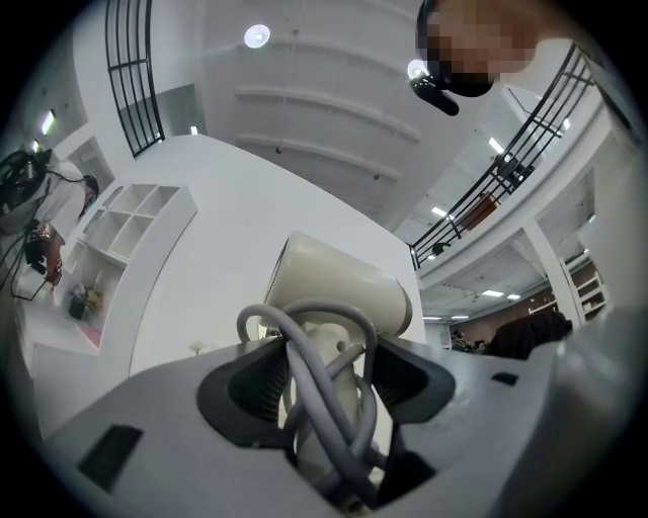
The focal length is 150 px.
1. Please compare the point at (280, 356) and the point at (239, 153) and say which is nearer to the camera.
the point at (280, 356)
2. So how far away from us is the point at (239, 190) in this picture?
1.19m
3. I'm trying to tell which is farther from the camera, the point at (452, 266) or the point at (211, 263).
the point at (452, 266)
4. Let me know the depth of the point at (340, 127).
3.53m
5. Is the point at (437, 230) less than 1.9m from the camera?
no
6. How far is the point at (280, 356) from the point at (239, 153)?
2.28m
